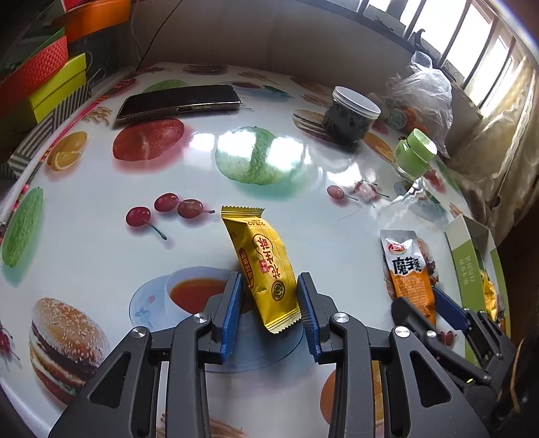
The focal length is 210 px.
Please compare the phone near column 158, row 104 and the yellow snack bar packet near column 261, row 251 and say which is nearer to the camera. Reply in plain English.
Between the phone near column 158, row 104 and the yellow snack bar packet near column 261, row 251, the one that comes first in depth is the yellow snack bar packet.
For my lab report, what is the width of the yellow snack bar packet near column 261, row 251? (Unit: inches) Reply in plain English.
In reality, the yellow snack bar packet near column 261, row 251 is 1.1 in wide.
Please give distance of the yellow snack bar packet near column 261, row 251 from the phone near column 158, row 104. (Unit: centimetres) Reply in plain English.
Going straight from the yellow snack bar packet near column 261, row 251 to the phone near column 158, row 104 covers 22.9 cm.
